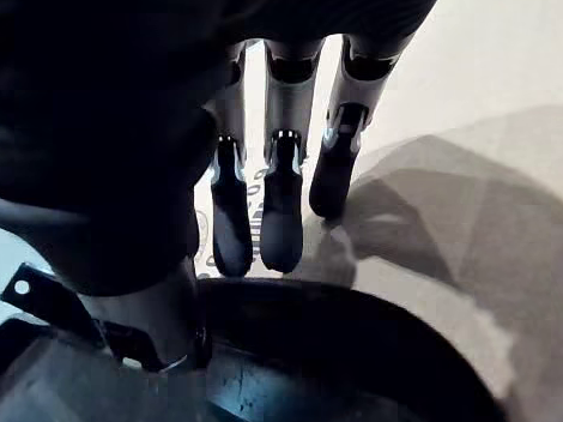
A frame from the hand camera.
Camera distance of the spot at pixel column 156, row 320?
70 mm
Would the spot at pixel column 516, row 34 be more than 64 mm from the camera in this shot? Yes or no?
yes
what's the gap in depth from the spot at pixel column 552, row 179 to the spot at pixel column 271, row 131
44 mm
